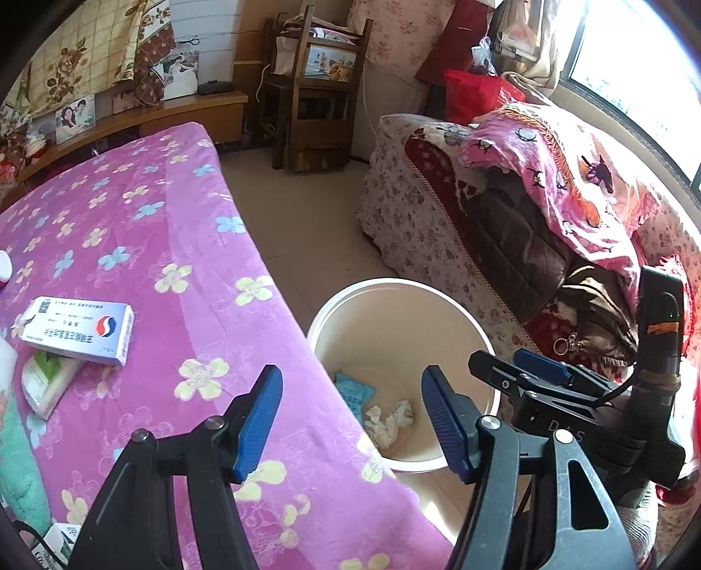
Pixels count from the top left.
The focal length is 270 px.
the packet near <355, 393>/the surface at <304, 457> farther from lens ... The packet near <355, 393>
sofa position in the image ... <431, 219>
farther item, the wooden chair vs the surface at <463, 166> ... The wooden chair
